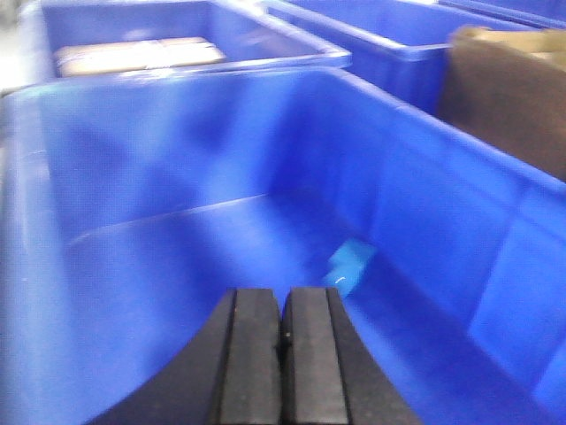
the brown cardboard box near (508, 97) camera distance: 514 mm
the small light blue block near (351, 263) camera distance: 421 mm
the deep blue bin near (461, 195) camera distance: 354 mm
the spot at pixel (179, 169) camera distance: 472 mm
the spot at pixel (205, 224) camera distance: 488 mm
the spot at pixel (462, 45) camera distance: 574 mm
